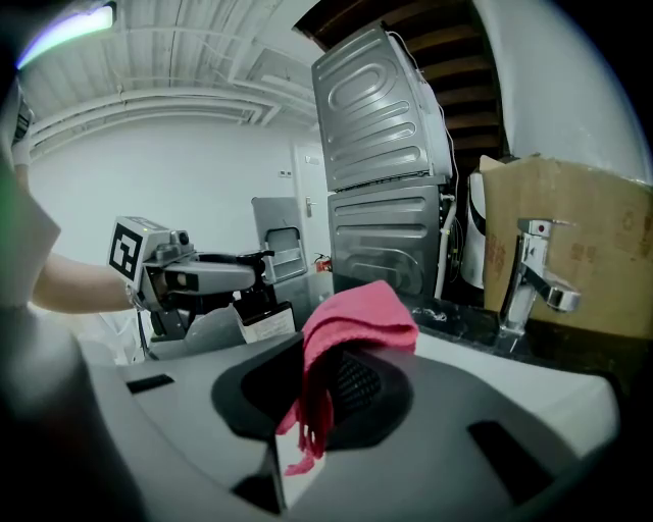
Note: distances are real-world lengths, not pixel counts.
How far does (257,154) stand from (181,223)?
4.338 ft

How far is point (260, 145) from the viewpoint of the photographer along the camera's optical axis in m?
1.789

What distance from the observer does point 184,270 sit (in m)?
0.129

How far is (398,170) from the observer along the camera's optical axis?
1.543ft

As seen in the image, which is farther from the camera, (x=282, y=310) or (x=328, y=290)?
(x=328, y=290)

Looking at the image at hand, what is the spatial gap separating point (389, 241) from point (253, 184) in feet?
6.284

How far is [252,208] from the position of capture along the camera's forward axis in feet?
6.064

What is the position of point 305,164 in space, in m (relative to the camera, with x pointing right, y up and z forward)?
(-0.218, 1.569, 2.306)

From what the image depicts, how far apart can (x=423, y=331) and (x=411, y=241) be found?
389 millimetres

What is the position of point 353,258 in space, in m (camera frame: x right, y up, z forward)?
(0.166, 0.006, 0.725)

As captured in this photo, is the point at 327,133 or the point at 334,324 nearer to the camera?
the point at 334,324

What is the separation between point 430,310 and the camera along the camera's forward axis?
0.241 metres

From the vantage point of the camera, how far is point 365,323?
0.292 ft

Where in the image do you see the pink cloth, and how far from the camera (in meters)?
(360,314), 0.095 meters

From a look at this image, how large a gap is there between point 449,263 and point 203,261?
0.722m

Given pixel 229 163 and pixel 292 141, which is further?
pixel 292 141

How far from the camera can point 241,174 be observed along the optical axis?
1694mm

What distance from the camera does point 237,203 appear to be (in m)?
1.715
